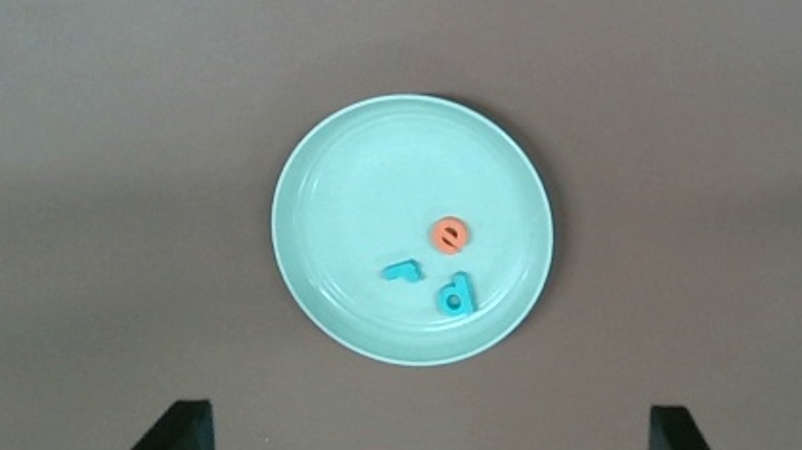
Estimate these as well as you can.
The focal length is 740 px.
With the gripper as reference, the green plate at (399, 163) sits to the left.
